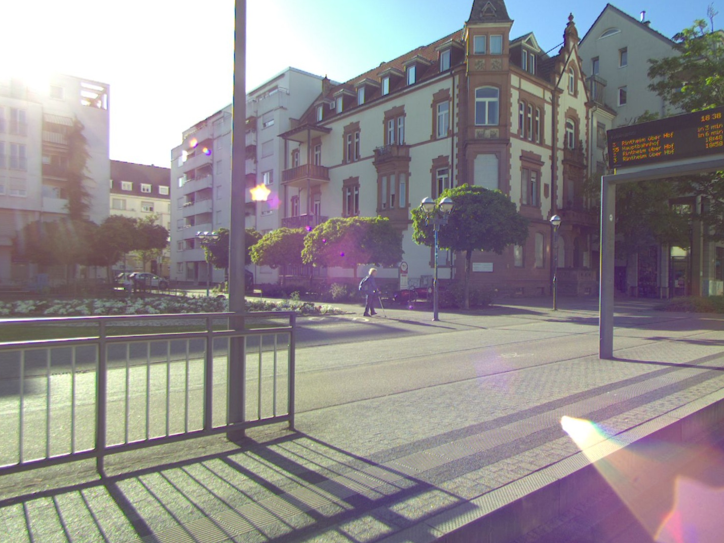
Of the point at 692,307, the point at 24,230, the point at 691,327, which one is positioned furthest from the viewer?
the point at 24,230

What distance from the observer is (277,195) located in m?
47.4

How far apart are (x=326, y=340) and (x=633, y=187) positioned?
89.3ft

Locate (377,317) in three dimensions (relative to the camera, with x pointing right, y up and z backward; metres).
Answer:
(0.49, -1.42, -15.90)

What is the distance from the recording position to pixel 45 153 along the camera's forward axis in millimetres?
48259

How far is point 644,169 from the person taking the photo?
7363mm

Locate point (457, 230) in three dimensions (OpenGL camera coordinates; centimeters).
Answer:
(396, 164, -2076)

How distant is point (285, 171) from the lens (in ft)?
138

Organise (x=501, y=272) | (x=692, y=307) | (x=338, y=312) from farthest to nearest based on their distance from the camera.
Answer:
(x=501, y=272) > (x=692, y=307) > (x=338, y=312)

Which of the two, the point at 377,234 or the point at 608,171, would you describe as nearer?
the point at 608,171

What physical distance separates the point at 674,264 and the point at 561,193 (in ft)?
35.6

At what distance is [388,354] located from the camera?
862 centimetres

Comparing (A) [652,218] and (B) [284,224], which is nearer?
(A) [652,218]

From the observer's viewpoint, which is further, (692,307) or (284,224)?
(284,224)

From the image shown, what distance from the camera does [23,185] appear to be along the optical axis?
43245 millimetres

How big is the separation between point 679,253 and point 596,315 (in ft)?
99.7

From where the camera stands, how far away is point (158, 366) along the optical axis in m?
8.07

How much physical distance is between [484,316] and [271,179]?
35.7 m

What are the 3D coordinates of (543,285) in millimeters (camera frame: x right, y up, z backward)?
(11881, -868, -32580)

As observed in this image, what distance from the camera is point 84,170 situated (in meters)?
46.7

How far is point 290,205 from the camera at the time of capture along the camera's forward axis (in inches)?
1798

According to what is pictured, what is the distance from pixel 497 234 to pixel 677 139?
48.0 ft

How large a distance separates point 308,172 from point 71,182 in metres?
22.5
